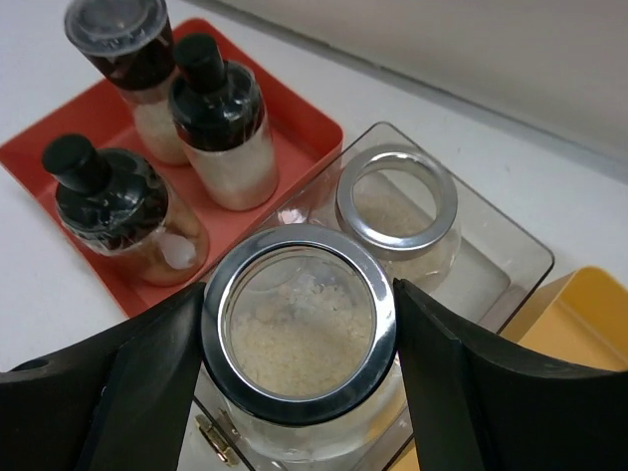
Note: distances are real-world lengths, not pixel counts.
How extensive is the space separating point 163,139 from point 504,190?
0.944ft

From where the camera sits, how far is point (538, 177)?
1.131 ft

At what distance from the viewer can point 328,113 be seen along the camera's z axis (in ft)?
1.221

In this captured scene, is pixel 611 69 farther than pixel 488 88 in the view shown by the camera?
No

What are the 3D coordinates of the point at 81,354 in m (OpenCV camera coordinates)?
(-0.049, 0.025, 0.082)

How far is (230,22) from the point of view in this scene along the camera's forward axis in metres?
0.416

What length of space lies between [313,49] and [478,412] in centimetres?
40.3

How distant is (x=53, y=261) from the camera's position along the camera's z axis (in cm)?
31.6

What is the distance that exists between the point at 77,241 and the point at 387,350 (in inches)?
9.36

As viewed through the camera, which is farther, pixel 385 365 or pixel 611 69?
pixel 611 69

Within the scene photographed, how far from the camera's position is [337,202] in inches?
8.59

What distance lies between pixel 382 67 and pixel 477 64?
0.306ft

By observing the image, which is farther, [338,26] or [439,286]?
[338,26]

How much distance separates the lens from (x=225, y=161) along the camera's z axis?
0.263 m

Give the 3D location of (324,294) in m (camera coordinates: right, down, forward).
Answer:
(0.004, 0.021, 0.143)

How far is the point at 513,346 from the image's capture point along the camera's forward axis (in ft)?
0.277

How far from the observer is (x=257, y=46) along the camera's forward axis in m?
0.403

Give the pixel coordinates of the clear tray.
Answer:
(503, 267)
